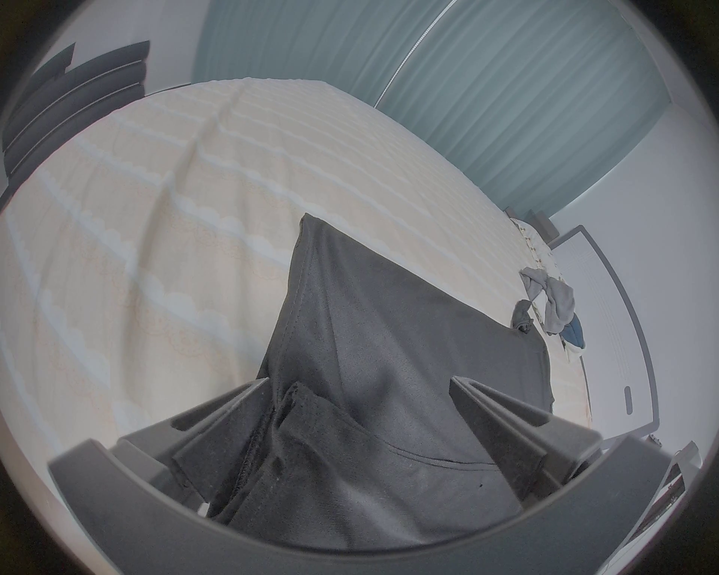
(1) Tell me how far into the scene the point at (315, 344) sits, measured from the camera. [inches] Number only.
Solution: 5.1
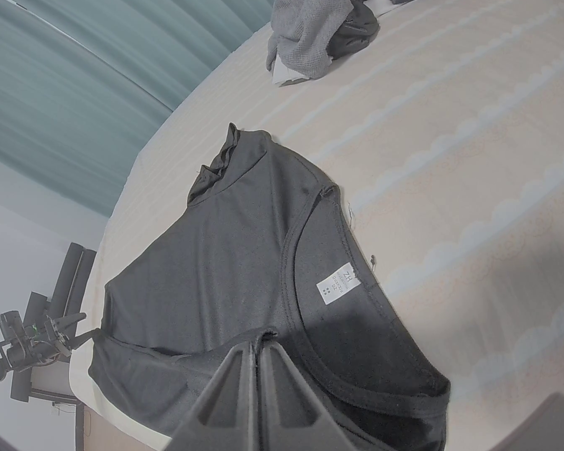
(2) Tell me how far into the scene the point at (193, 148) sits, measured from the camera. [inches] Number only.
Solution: 20.7
